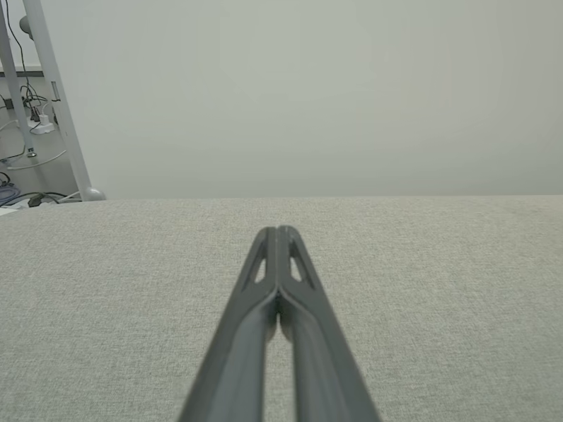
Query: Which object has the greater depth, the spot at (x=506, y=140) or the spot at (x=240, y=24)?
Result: The spot at (x=506, y=140) is more distant.
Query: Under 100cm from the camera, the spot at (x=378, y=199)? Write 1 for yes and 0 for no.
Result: 1
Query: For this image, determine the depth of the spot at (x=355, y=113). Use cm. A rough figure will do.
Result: Its depth is about 63cm.
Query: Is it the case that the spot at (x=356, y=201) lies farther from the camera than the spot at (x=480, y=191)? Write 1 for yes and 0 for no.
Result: 0
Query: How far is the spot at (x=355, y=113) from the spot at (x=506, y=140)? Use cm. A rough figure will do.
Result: Estimated: 30cm.
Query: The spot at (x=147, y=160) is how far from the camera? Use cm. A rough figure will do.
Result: I'd say 66cm.
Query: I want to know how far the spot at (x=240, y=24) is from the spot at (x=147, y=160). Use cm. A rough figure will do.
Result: Approximately 30cm.
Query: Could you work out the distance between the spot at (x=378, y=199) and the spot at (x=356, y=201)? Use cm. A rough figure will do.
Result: The distance is about 3cm.
